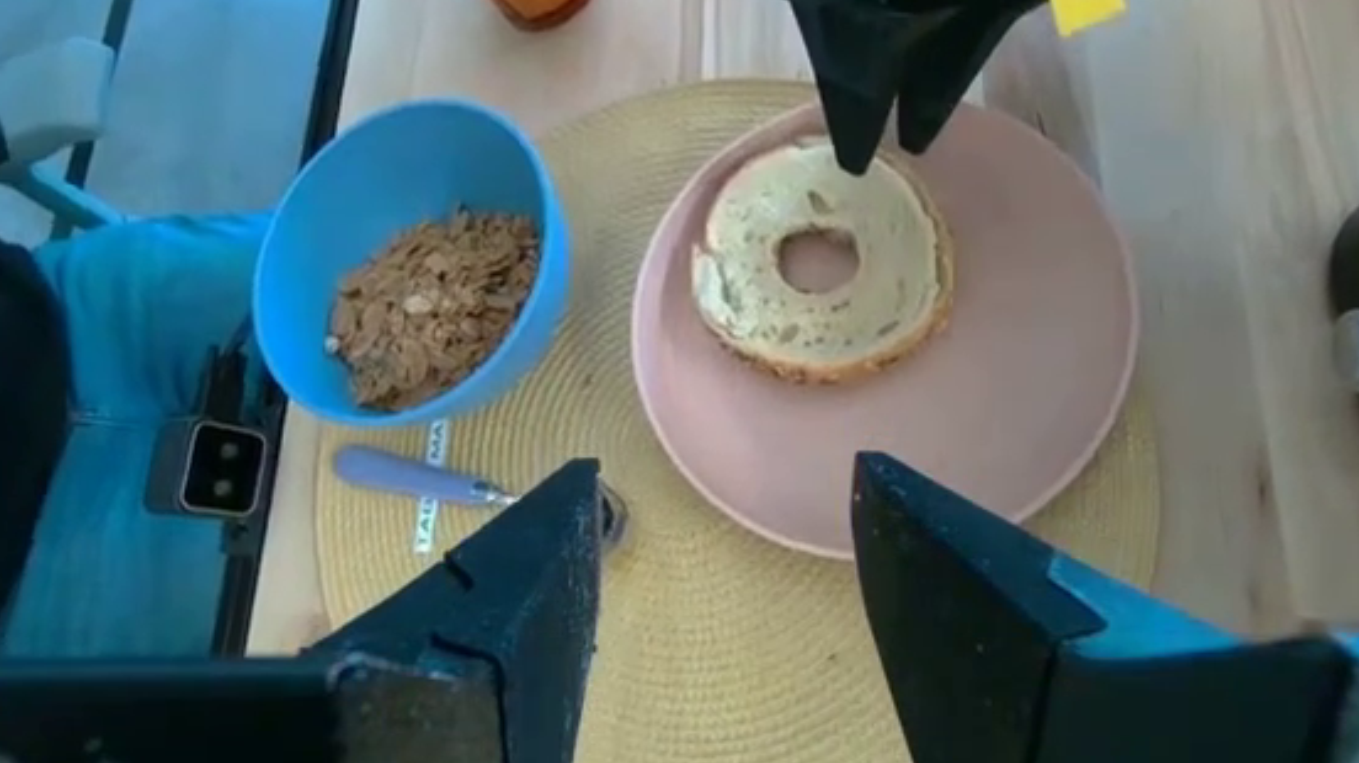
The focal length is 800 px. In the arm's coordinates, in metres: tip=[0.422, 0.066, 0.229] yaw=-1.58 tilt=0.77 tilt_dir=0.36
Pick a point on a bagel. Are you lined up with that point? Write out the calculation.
Bagel: pixel (821, 338)
Where the gripper would land if lowered vertically: (874, 589)
Offset right in the image ~ -0.010 m
Offset up in the image ~ 0.096 m
Image right, in the arm's axes = (cos(yaw), sin(yaw)) = (cos(-1.58), sin(-1.58)) = (-0.009, -1.000)
Image up, in the arm's axes = (-sin(yaw), cos(yaw)) = (1.000, -0.009)
Move = offset right * image right + offset up * image up = -0.010 * (-0.009, -1.000) + 0.096 * (1.000, -0.009) = (0.096, 0.009) m
New position = tip + move = (0.422, 0.066) + (0.096, 0.009) = (0.518, 0.075) m
Length of the move = sqrt(0.096**2 + 0.009**2) = 0.096 m
Lined up (within 0.02 m)? 0.096 >= 0.02, so no
